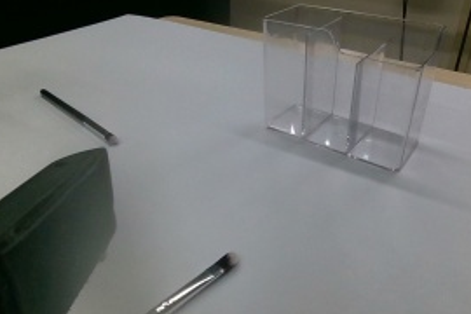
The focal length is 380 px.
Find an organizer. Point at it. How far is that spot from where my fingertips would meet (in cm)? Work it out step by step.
Where the fingertips would meet: at (292, 157), depth ≈ 11.2 cm
Organizer: at (346, 58), depth ≈ 27.1 cm
Forward = object depth - fingertip depth = 27.1 - 11.2 = 15.9 cm
Right of the fingertips ≈ 5.1 cm
Down from the fingertips ≈ -6.1 cm
Straight-line distance = √(forward² + right² + down²) = √(15.9² + 5.1² + (-6.1)²) = 17.8 cm
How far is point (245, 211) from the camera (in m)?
0.26
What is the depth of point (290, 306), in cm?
19.5
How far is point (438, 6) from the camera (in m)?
1.39
